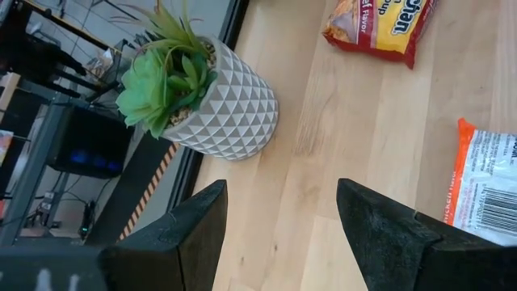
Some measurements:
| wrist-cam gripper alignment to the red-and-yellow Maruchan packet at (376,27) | 0.110 metres to the right, then 0.081 metres up. |
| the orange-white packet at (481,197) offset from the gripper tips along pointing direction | 0.070 metres. |
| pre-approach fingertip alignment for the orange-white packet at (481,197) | 0.152 metres to the right, then 0.044 metres down. |
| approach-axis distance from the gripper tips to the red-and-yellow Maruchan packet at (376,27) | 0.203 metres. |
